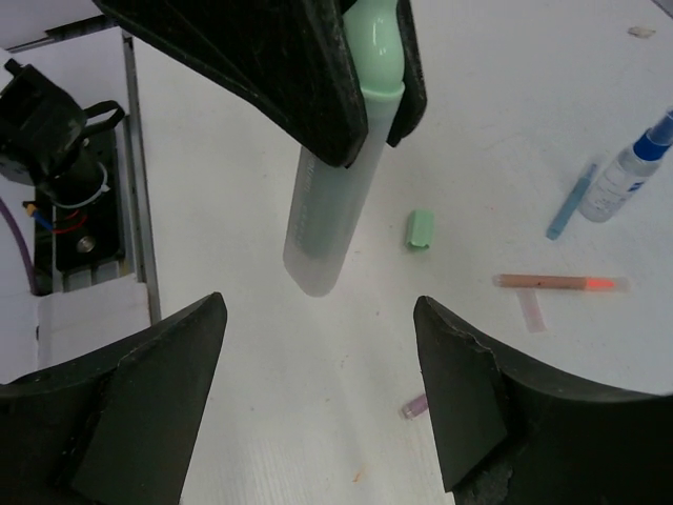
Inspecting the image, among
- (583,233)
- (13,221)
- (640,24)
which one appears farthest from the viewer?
(640,24)

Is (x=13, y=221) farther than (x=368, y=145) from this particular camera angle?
Yes

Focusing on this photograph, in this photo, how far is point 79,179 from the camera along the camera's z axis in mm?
424

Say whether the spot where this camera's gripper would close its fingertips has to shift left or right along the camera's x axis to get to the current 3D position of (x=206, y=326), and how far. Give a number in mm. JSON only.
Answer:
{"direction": "left", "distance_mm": 34}

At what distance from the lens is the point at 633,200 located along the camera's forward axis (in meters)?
0.420

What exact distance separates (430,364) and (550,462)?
65mm

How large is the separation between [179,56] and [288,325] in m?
0.309

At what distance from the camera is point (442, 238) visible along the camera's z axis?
1.367ft

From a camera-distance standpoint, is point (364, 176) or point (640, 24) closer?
point (364, 176)

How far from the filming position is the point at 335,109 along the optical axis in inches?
3.44

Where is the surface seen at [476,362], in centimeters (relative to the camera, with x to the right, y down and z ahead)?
(3.0, 2.2, 8.8)

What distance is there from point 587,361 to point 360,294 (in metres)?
0.207

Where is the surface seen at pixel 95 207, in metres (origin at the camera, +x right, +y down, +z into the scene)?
(-0.268, -0.056, 0.453)

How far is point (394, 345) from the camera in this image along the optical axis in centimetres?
37.3

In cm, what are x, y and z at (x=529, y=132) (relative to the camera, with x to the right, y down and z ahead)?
(22.1, -14.5, 46.8)

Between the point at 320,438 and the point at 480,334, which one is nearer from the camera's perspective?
the point at 480,334

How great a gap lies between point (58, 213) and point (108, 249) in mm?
82

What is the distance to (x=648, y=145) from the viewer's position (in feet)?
1.070

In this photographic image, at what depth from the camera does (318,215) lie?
0.118 meters

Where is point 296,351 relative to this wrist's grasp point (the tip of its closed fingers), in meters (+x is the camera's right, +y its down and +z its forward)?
(-0.031, 0.069, 0.227)

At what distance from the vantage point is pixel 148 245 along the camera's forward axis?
441 millimetres

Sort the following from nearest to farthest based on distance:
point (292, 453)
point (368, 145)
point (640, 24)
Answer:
point (368, 145) → point (292, 453) → point (640, 24)

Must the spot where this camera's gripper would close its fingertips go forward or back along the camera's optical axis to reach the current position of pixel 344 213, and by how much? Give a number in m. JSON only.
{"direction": "back", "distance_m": 0.033}

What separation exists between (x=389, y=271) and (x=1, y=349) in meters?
0.389

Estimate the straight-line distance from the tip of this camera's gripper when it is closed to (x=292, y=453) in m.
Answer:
0.241

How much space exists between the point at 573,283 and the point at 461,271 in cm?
10.1

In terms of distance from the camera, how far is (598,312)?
1.219 ft
